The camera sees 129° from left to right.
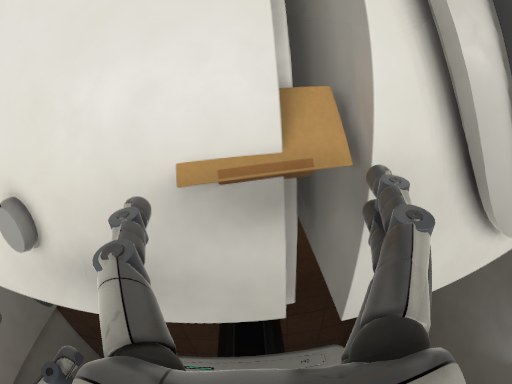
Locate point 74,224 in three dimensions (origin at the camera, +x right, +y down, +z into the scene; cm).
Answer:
(-21.4, 3.8, 20.5)

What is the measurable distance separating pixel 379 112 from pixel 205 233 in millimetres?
196

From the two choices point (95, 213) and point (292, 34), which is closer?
point (95, 213)

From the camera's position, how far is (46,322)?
1.56m

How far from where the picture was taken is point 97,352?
7.321 ft

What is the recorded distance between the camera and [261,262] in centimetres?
23.2

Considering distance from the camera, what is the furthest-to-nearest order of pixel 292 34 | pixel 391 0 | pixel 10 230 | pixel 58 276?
pixel 292 34, pixel 58 276, pixel 10 230, pixel 391 0

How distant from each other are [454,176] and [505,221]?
0.434 feet

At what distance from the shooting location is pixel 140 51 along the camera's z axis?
0.15 meters

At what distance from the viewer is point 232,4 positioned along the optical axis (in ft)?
0.45

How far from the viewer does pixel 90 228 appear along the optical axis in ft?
0.68

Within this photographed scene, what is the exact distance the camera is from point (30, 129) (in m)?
0.16

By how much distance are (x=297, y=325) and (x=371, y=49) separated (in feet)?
7.41

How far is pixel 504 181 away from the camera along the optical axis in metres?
0.14

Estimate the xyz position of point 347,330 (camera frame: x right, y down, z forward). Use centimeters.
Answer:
(100.5, 152.1, 202.6)

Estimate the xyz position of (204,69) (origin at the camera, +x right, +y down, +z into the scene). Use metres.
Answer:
(-0.041, -0.097, 0.158)

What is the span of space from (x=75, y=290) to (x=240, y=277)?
0.27 meters

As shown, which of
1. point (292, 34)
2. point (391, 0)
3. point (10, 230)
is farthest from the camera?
point (292, 34)

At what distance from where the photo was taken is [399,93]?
0.16 meters

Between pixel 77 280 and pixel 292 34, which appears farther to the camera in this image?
pixel 292 34

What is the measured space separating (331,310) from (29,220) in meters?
2.20

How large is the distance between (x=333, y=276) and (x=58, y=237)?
39.3 cm
